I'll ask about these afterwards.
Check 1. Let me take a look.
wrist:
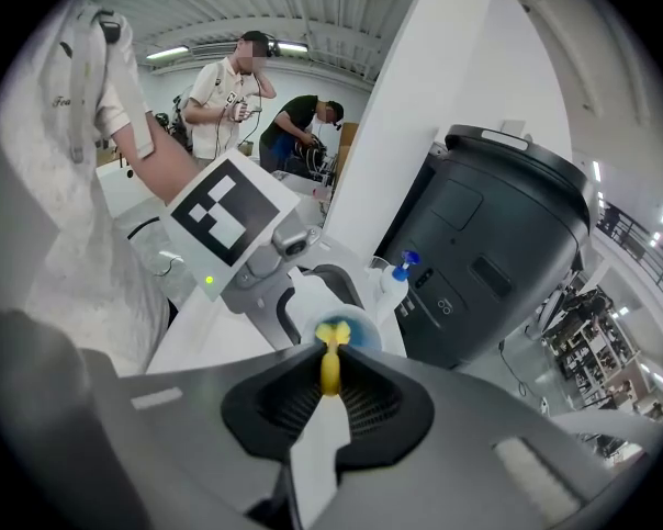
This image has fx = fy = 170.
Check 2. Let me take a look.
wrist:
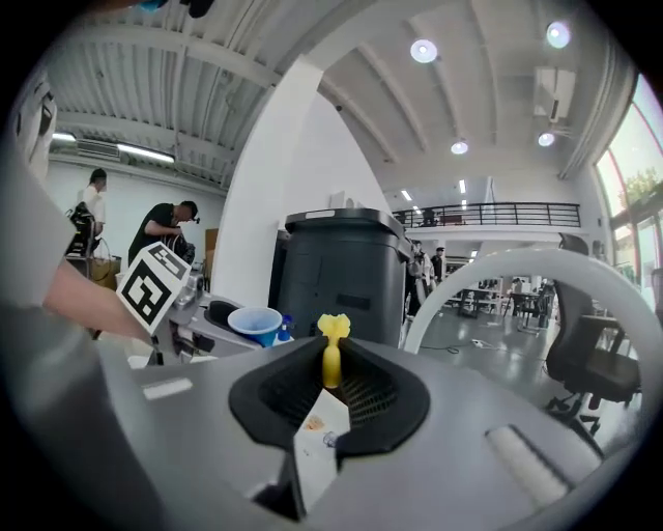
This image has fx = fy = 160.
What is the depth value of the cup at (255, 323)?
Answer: 0.215 meters
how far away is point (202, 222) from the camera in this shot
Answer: 2.657 meters
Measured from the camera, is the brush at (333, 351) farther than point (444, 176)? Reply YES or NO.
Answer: NO
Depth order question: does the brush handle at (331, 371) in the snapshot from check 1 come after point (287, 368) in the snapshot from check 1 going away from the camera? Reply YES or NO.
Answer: YES
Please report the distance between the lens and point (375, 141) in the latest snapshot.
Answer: 4.511 meters
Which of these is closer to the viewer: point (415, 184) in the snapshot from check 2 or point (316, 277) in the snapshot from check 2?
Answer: point (316, 277) in the snapshot from check 2
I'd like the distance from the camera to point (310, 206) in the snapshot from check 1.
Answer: 0.878 meters
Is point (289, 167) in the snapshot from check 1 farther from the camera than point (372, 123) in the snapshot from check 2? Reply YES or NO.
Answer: NO
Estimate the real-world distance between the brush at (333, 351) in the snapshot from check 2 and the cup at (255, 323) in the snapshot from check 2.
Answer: 0.177 meters
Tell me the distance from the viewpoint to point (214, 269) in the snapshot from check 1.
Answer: 0.093 meters
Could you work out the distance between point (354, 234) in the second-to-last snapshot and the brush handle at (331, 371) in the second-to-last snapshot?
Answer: 0.600 meters
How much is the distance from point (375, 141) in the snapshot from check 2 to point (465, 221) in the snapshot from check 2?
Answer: 4.024 meters
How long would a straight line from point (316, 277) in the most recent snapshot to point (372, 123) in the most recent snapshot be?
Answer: 5.507 meters
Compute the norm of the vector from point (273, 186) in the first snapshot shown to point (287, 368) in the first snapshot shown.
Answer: 0.110 meters
